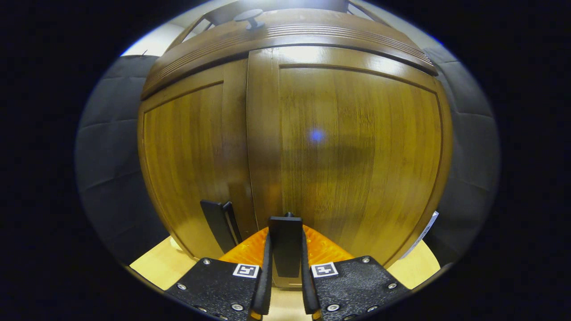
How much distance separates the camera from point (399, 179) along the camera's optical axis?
0.115 m

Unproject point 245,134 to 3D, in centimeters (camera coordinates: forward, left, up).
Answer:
(12.4, 3.7, 3.1)

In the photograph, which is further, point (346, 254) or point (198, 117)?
point (198, 117)

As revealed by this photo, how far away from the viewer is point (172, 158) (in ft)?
0.480

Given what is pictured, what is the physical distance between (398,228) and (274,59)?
272 millimetres

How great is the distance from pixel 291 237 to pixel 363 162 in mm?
101

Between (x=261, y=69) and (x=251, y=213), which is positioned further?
(x=251, y=213)

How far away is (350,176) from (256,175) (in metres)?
0.088

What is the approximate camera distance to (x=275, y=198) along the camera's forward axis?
0.451ft

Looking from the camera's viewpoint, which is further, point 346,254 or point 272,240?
point 272,240

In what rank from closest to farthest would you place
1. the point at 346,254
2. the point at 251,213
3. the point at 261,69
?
the point at 346,254 → the point at 261,69 → the point at 251,213

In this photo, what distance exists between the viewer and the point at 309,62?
96 millimetres

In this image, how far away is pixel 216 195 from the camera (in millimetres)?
149

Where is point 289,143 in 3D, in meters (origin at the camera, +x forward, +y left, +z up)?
(0.121, -0.003, 0.020)

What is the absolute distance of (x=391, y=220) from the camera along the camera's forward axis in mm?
130

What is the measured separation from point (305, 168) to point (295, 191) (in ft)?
0.089

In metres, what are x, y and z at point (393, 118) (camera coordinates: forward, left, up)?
(0.100, -0.101, 0.048)

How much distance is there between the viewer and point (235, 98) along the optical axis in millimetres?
115

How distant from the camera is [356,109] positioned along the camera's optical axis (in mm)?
104

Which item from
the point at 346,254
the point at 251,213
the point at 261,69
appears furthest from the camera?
the point at 251,213

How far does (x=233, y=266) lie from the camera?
59 mm

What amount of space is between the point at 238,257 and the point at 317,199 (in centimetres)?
9.3

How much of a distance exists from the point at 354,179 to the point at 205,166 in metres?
0.155
